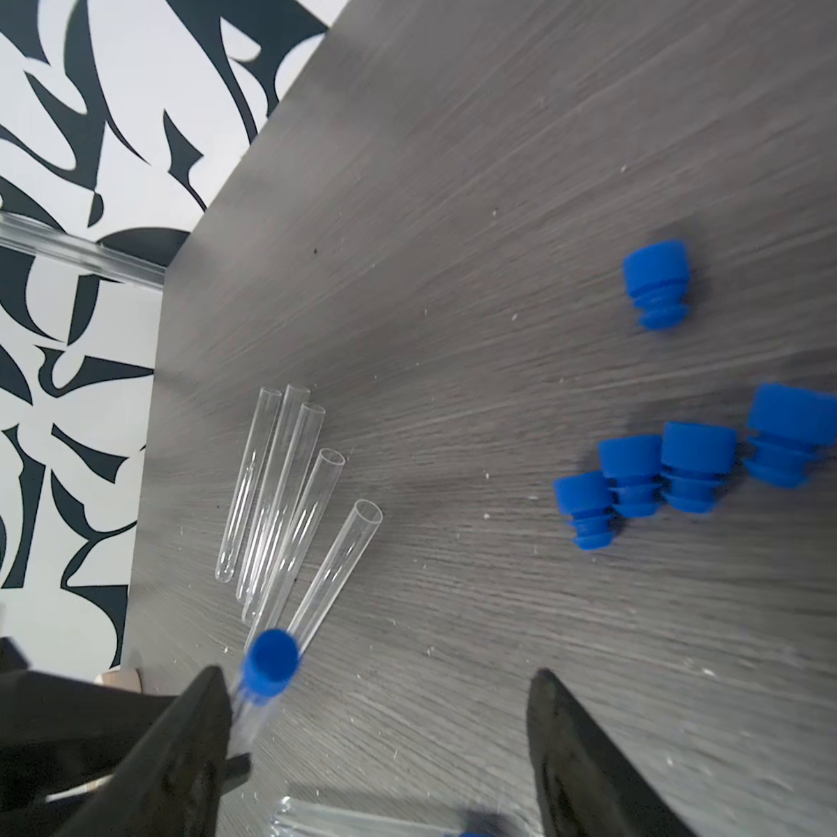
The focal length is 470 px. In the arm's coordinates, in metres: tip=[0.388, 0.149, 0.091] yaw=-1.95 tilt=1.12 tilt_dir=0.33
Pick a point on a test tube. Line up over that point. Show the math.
Test tube: at (328, 463)
Spot straight below the gripper: (605, 654)
Error right in the image ~ -0.155 m
Error up in the image ~ 0.079 m
Image right, in the arm's axes = (cos(yaw), sin(yaw)) = (cos(-1.95), sin(-1.95)) = (-0.370, -0.929)
Image up, in the arm's axes = (-sin(yaw), cos(yaw)) = (0.929, -0.370)
Move = error right * image right + error up * image up = -0.155 * (-0.370, -0.929) + 0.079 * (0.929, -0.370) = (0.131, 0.115) m
New position = tip + move = (0.388, 0.149) + (0.131, 0.115) = (0.519, 0.264) m
Distance to move = sqrt(0.131**2 + 0.115**2) = 0.174 m
Lined up before the move (within 0.02 m)? 0.174 >= 0.02, so no
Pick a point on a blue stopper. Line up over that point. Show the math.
Blue stopper: at (798, 416)
Spot straight below the gripper: (605, 654)
Error right in the image ~ 0.058 m
Error up in the image ~ 0.053 m
Image right, in the arm's axes = (cos(yaw), sin(yaw)) = (cos(-1.95), sin(-1.95)) = (-0.370, -0.929)
Image up, in the arm's axes = (-sin(yaw), cos(yaw)) = (0.929, -0.370)
Move = error right * image right + error up * image up = 0.058 * (-0.370, -0.929) + 0.053 * (0.929, -0.370) = (0.028, -0.073) m
New position = tip + move = (0.388, 0.149) + (0.028, -0.073) = (0.416, 0.076) m
Distance to move = sqrt(0.028**2 + (-0.073)**2) = 0.078 m
Lined up before the move (within 0.02 m)? 0.078 >= 0.02, so no
